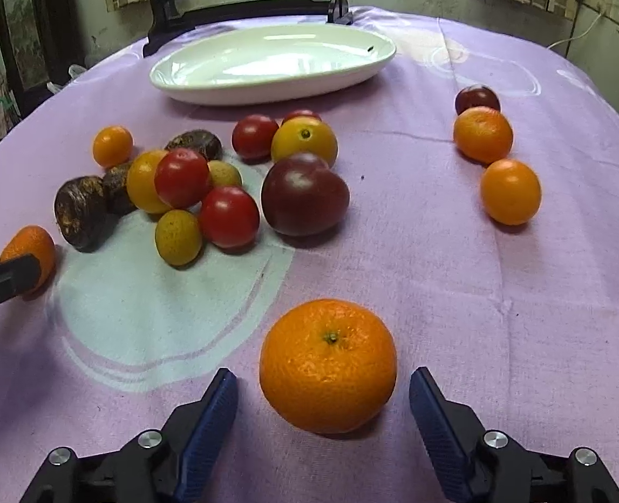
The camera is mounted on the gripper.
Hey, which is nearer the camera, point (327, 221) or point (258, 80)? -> point (327, 221)
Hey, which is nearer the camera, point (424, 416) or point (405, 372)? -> point (424, 416)
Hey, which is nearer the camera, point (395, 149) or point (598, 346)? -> point (598, 346)
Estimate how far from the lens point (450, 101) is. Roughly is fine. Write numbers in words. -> ten inches
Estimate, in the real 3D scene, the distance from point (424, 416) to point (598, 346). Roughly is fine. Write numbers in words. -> four inches
